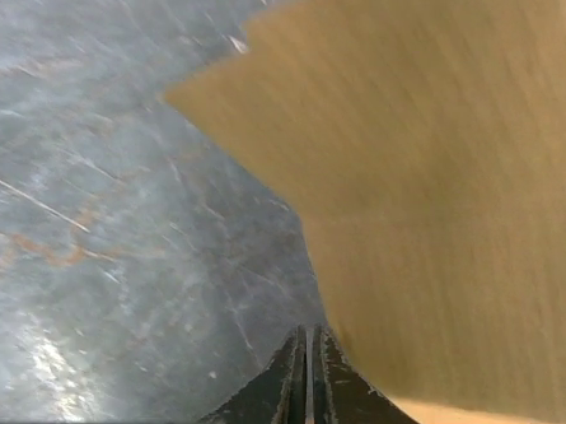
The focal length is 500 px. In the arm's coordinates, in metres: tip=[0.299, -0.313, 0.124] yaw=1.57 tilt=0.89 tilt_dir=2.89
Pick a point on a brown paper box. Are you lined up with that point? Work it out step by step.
Brown paper box: at (538, 307)
Where the gripper would land if lowered vertically: (247, 311)
Gap right in the image ≈ 0.031 m
Gap up in the image ≈ 0.013 m
Image right, in the arm's axes = (cos(yaw), sin(yaw)) = (cos(1.57), sin(1.57)) = (0.001, 1.000)
Image up, in the arm's axes = (-sin(yaw), cos(yaw)) = (-1.000, 0.001)
Move = gap right × image right + gap up × image up = 0.031 × (0.001, 1.000) + 0.013 × (-1.000, 0.001) = (-0.013, 0.031) m
Goal = tip + move = (0.299, -0.313) + (-0.013, 0.031) = (0.286, -0.282) m
Distance to move = √((-0.013)² + 0.031²) = 0.034 m
Lined up (within 0.02 m)? 0.034 ≥ 0.02, so no
